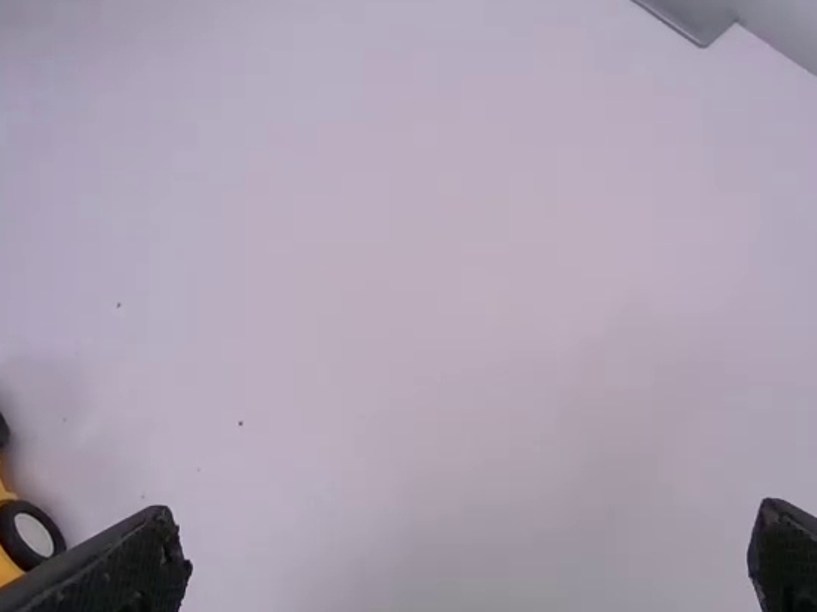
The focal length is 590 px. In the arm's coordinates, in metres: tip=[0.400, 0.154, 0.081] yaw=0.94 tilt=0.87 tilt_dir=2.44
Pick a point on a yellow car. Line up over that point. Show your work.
Yellow car: at (20, 534)
Spot straight below the gripper: (441, 559)
Offset right in the picture ≈ -0.130 m
Offset up in the picture ≈ 0.007 m
Picture right, in the arm's axes = (cos(yaw), sin(yaw)) = (cos(0.94), sin(0.94)) = (0.590, 0.808)
Picture up, in the arm's axes = (-sin(yaw), cos(yaw)) = (-0.808, 0.590)
Move = offset right × picture right + offset up × picture up = -0.130 × (0.590, 0.808) + 0.007 × (-0.808, 0.590) = (-0.082, -0.101) m
New position = tip + move = (0.400, 0.154) + (-0.082, -0.101) = (0.318, 0.053) m
Distance to move = √((-0.082)² + (-0.101)²) = 0.130 m
Lined up to begin with (within 0.02 m)? 0.130 ≥ 0.02, so no
